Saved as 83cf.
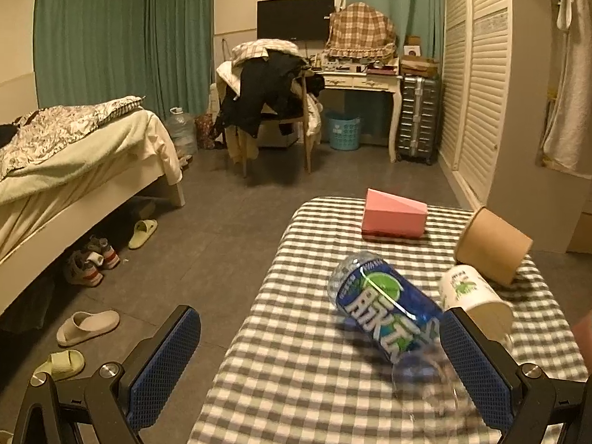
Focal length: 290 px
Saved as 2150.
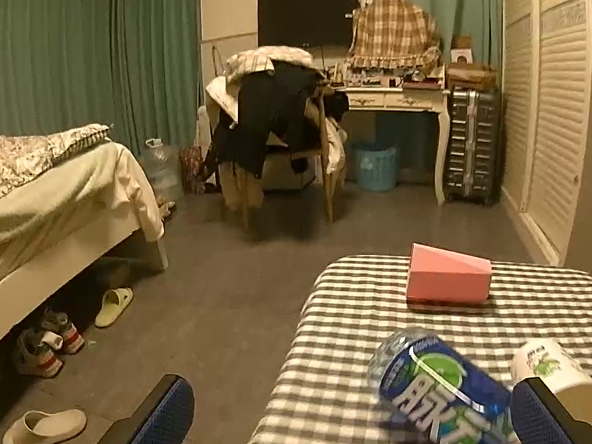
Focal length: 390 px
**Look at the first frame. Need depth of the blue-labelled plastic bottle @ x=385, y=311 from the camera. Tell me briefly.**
Looks like 9.1 inches.

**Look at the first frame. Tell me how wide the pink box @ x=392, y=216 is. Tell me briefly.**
That'd be about 2.5 inches.

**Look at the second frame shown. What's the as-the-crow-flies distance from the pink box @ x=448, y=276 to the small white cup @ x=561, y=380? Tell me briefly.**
It's about 7.9 inches.

